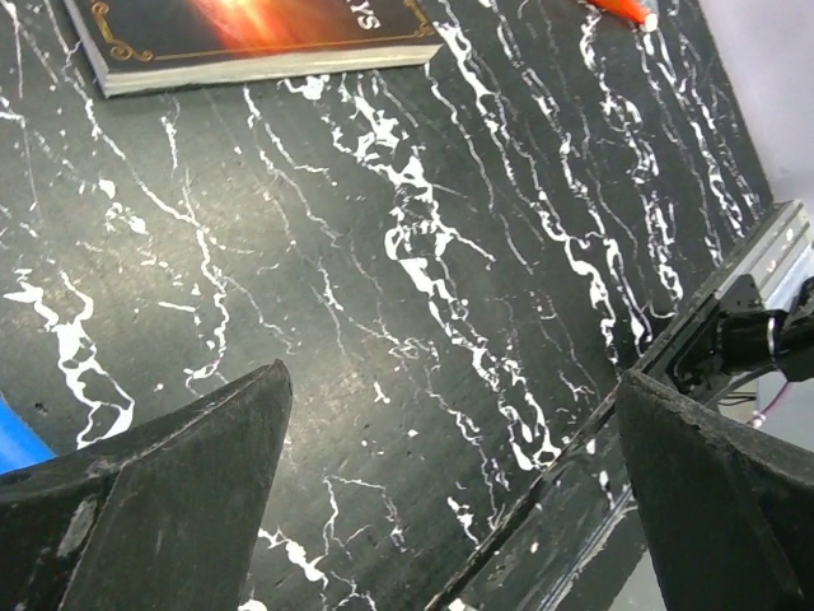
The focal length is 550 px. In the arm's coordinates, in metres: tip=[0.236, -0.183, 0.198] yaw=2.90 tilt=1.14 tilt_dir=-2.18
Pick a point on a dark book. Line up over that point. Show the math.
Dark book: pixel (162, 43)
Going straight down, the gripper lands at: (242, 384)
Error right in the image ~ -0.055 m
Error up in the image ~ 0.168 m
Image right, in the arm's axes = (cos(yaw), sin(yaw)) = (cos(2.90), sin(2.90)) = (-0.971, 0.239)
Image up, in the arm's axes = (-sin(yaw), cos(yaw)) = (-0.239, -0.971)
Move = error right * image right + error up * image up = -0.055 * (-0.971, 0.239) + 0.168 * (-0.239, -0.971) = (0.013, -0.176) m
Goal = tip + move = (0.236, -0.183) + (0.013, -0.176) = (0.249, -0.359) m
Distance to move = sqrt(0.013**2 + (-0.176)**2) = 0.176 m
Lined up already (within 0.02 m)? 0.176 >= 0.02, so no
